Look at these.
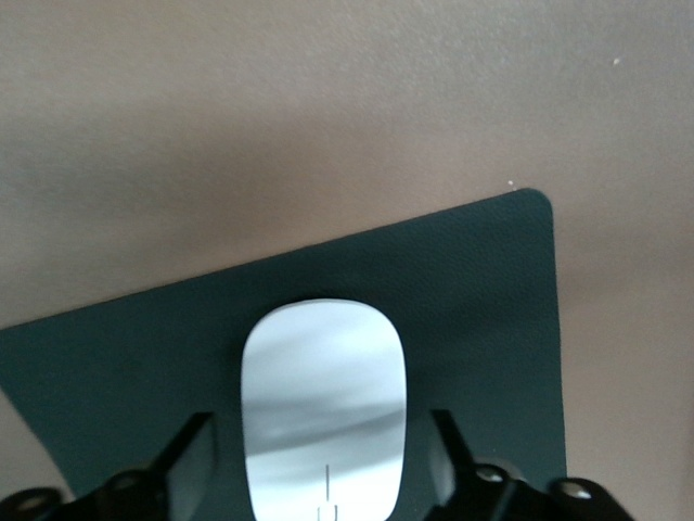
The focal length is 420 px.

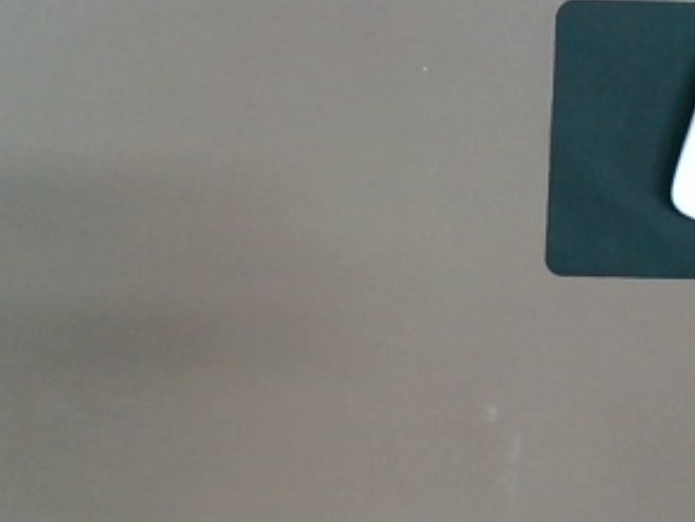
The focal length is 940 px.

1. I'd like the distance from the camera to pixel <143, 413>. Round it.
About 59 cm.
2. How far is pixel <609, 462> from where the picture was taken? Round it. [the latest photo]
About 58 cm.
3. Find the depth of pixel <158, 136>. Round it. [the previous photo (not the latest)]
About 13 cm.
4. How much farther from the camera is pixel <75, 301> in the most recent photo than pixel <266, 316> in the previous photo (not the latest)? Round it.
43 cm.
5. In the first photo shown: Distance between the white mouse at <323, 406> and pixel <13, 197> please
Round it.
About 12 cm.
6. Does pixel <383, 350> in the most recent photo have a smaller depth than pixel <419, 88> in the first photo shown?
No.
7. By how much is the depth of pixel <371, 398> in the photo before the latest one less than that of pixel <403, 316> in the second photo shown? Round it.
42 cm.
